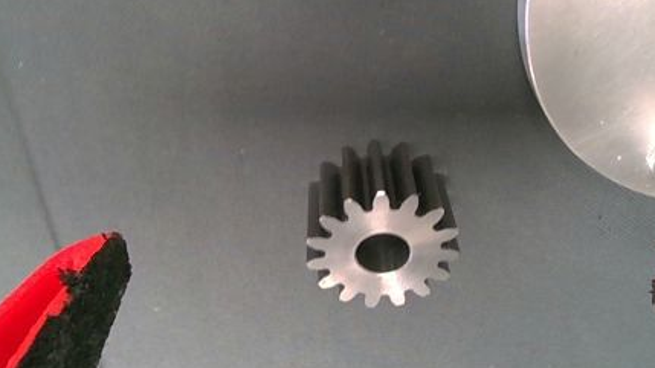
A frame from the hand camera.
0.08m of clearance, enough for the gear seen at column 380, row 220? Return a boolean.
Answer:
True
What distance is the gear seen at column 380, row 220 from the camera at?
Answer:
0.153m.
